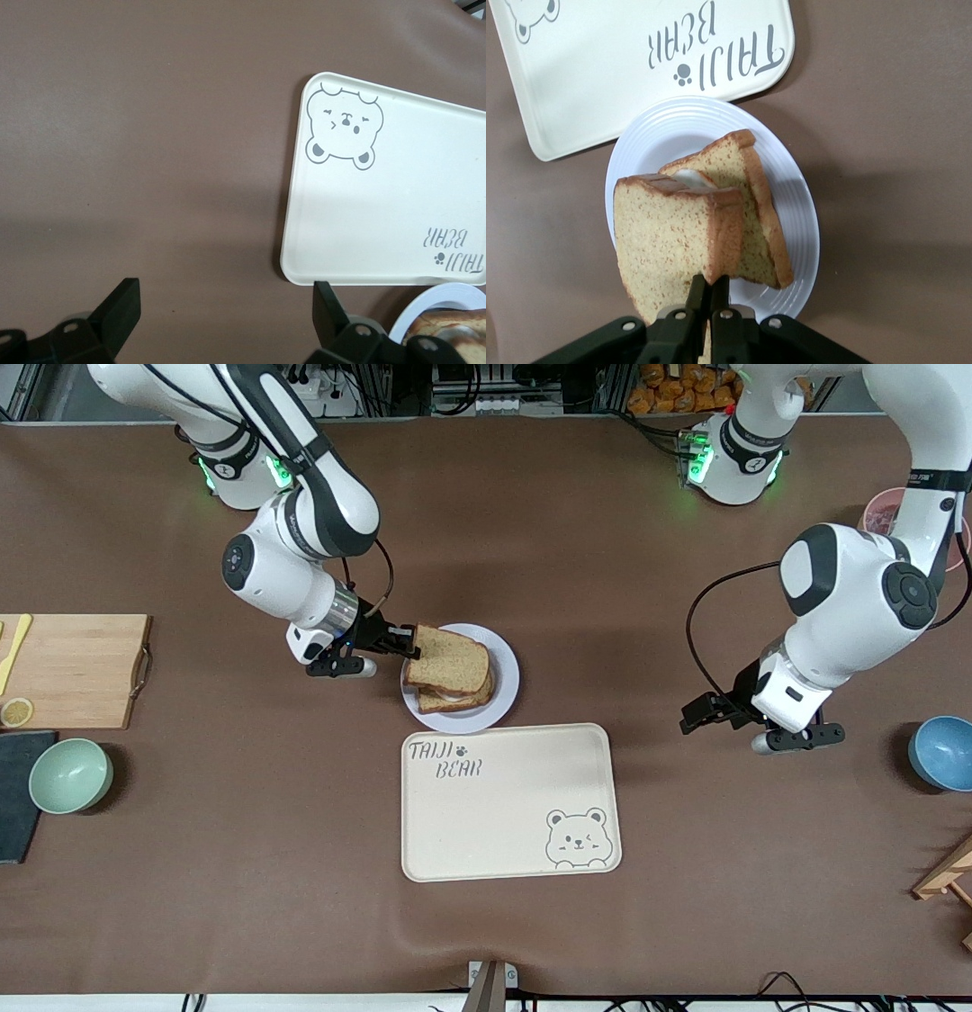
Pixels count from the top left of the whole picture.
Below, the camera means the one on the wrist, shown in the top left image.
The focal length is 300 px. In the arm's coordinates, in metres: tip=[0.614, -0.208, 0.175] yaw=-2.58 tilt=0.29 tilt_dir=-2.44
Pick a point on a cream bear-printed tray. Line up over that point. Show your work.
Cream bear-printed tray: pixel (395, 197)
Going straight down, the gripper lands at: (191, 233)
Gap right in the picture ≈ 0.282 m
Gap up in the picture ≈ 0.029 m
Picture right, in the arm's axes = (cos(yaw), sin(yaw)) = (cos(-2.58), sin(-2.58)) = (-0.846, -0.533)
Picture up, in the arm's axes = (-sin(yaw), cos(yaw)) = (0.533, -0.846)
Move = gap right × picture right + gap up × picture up = 0.282 × (-0.846, -0.533) + 0.029 × (0.533, -0.846) = (-0.223, -0.175) m
Goal = tip + move = (0.614, -0.208) + (-0.223, -0.175) = (0.391, -0.383) m
Distance to move = √((-0.223)² + (-0.175)²) = 0.283 m
Lined up to begin with (within 0.02 m)? 0.283 ≥ 0.02, so no
